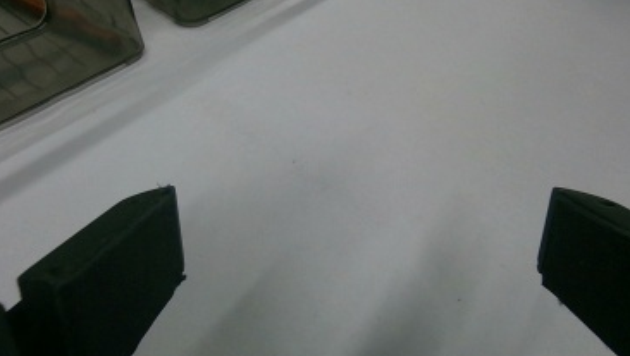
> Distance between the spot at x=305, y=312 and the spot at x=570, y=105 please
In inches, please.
I'd say 7.1 in.
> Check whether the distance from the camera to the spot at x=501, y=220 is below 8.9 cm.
No.
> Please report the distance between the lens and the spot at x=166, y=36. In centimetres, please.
Looks like 19.6 cm.
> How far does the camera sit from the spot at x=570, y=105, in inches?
Around 7.7 in.
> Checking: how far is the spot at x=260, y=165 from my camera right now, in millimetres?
The camera is 153 mm from the spot at x=260, y=165.
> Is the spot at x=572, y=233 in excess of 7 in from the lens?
No.
